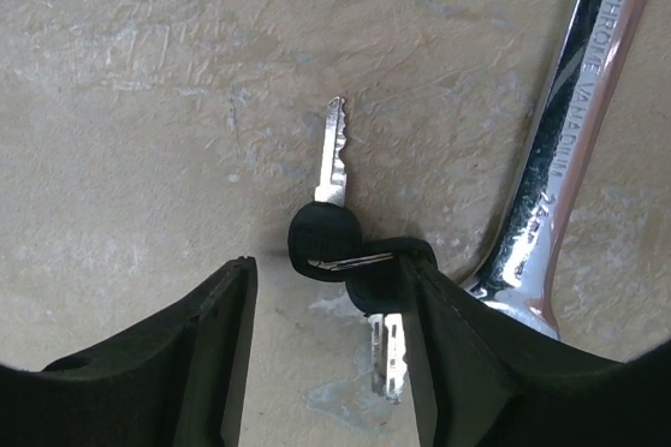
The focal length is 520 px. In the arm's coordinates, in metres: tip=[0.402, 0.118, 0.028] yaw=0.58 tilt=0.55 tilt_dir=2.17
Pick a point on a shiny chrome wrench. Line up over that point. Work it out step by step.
Shiny chrome wrench: pixel (587, 99)
Spot straight below the gripper: (329, 245)
Error right in the picture ≈ 0.071 m
Error up in the picture ≈ 0.044 m
Picture right, in the arm's axes = (cos(yaw), sin(yaw)) = (cos(0.58), sin(0.58)) = (0.836, 0.548)
Picture up, in the arm's axes = (-sin(yaw), cos(yaw)) = (-0.548, 0.836)
Move = error right * picture right + error up * picture up = 0.071 * (0.836, 0.548) + 0.044 * (-0.548, 0.836) = (0.035, 0.076) m
New position = tip + move = (0.402, 0.118) + (0.035, 0.076) = (0.437, 0.194) m
Length of the move = sqrt(0.035^2 + 0.076^2) = 0.084 m
Already lined up (within 0.02 m)? 0.084 >= 0.02, so no
